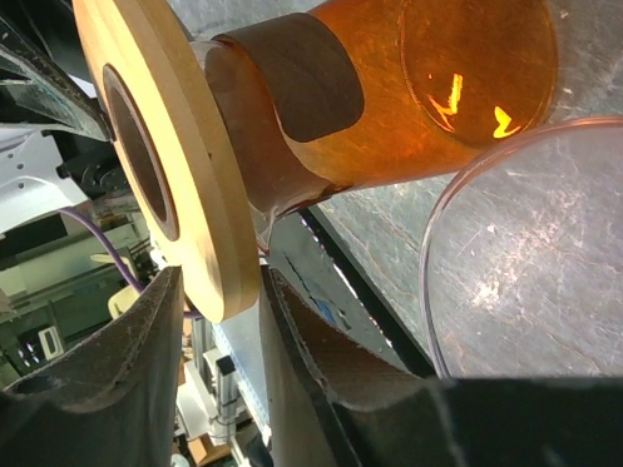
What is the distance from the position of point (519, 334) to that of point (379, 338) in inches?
5.55

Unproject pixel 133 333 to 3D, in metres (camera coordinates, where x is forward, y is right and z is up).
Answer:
(0.093, -0.032, -0.018)

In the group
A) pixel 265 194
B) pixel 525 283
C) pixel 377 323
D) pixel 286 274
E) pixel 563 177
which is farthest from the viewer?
pixel 286 274

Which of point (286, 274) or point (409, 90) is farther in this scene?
point (286, 274)

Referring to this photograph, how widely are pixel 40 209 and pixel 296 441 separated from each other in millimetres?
463

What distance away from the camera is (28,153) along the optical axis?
0.448 m

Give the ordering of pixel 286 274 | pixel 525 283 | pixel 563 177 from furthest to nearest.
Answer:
pixel 286 274
pixel 525 283
pixel 563 177

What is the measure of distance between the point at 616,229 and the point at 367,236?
0.548ft

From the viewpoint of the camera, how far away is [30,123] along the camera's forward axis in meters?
0.223

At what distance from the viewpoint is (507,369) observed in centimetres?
29.2

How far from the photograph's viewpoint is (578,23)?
189 mm

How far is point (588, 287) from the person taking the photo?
0.229 m

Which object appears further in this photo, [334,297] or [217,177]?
[334,297]

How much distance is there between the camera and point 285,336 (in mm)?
97

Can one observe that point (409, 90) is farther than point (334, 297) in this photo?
No

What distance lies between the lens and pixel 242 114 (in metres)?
0.155

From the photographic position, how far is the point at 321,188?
0.181 metres

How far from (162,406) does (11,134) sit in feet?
2.673

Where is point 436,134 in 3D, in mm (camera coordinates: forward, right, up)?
(190, 41, 34)

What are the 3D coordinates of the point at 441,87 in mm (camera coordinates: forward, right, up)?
(191, 43, 50)

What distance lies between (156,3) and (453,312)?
0.796 feet

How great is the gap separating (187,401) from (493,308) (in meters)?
0.938

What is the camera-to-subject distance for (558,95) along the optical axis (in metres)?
0.206
